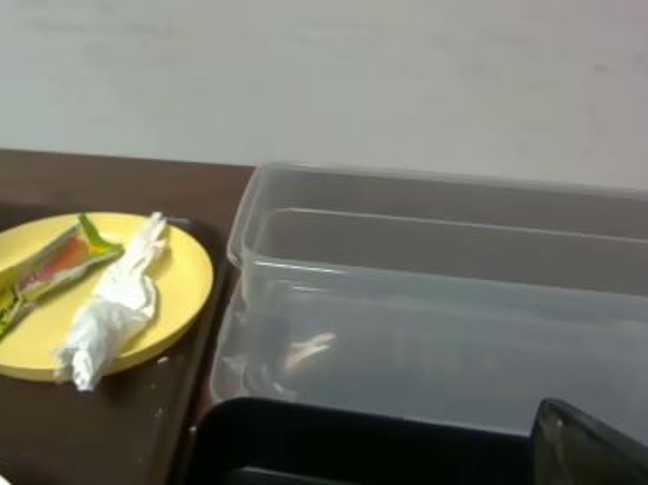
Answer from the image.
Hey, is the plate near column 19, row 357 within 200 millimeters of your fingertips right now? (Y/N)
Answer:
N.
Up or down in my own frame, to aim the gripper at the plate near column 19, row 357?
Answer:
Down.
